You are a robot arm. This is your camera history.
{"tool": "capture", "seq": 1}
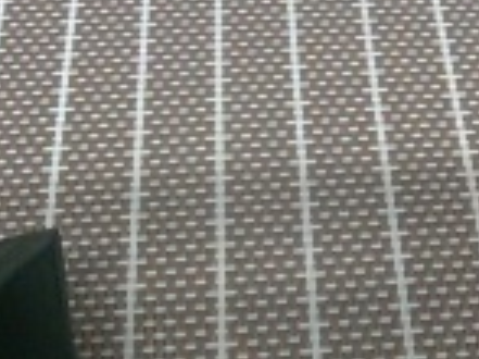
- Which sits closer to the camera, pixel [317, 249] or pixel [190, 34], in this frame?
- Pixel [317, 249].
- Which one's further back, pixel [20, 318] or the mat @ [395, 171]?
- The mat @ [395, 171].
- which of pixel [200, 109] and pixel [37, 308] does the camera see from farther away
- Pixel [200, 109].
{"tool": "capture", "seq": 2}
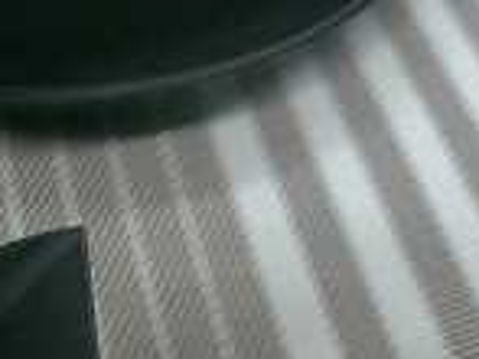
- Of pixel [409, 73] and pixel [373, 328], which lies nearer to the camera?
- Pixel [373, 328].
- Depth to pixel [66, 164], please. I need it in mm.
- 184 millimetres.
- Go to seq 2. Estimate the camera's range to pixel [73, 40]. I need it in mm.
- 191 millimetres.
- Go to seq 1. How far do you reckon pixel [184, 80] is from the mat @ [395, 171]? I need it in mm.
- 39 millimetres.
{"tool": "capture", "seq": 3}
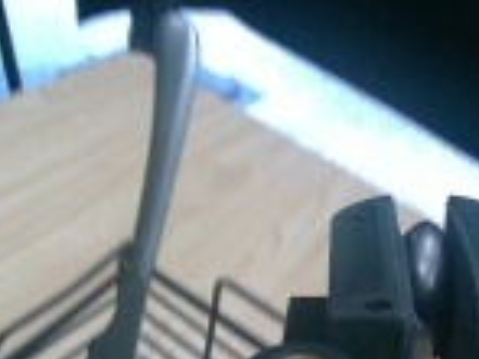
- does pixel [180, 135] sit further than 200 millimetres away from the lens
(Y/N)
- Y.
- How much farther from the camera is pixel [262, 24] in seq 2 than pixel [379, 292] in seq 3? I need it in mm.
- 98 millimetres.
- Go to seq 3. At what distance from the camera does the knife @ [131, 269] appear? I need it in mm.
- 295 millimetres.
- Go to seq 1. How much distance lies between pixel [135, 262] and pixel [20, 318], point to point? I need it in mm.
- 29 millimetres.
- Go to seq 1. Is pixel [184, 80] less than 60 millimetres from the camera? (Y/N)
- N.
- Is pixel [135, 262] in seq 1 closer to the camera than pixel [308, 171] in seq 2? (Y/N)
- Y.
